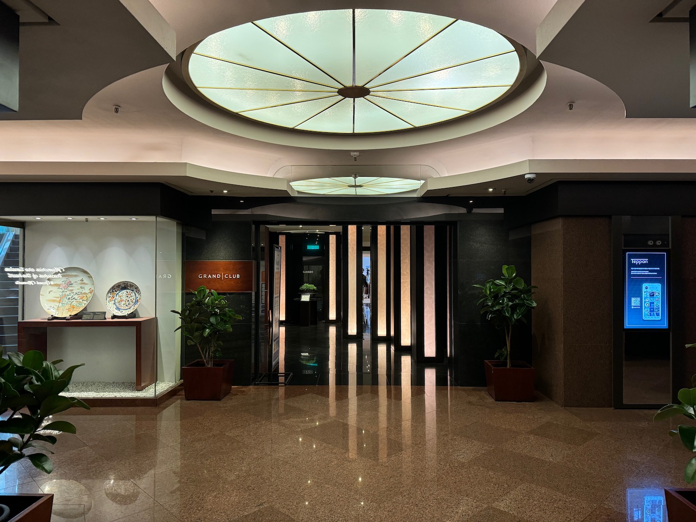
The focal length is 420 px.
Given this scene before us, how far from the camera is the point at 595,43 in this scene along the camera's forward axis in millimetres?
2406

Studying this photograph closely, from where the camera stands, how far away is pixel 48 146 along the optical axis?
5.93 meters

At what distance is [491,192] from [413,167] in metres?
1.35

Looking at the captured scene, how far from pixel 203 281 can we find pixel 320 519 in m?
4.88

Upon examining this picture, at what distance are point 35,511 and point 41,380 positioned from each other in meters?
0.70

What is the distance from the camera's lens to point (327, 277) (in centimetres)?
1498

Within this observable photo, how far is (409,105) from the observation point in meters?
5.09

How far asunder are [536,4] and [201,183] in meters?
4.82

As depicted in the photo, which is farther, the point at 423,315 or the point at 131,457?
the point at 423,315

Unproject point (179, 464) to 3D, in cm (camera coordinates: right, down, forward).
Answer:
(-171, 206, 427)

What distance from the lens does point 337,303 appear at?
13875 mm

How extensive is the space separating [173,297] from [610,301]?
6.74 metres

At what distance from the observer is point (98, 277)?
682 cm

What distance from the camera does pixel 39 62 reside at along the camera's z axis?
8.51 ft

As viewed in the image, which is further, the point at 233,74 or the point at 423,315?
the point at 423,315

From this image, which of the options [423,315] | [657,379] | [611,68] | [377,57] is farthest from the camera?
[423,315]

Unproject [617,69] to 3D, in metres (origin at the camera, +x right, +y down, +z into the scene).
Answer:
(1.74, -1.24, 2.73)

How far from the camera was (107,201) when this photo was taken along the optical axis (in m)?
6.15

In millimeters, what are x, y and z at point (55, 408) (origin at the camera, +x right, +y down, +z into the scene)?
(-1586, 799, 2293)

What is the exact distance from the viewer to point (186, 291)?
7.38 m

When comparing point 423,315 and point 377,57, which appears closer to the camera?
point 377,57

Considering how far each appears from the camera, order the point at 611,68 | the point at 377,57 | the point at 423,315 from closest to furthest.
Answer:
1. the point at 611,68
2. the point at 377,57
3. the point at 423,315

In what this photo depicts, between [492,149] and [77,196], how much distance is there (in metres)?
6.22
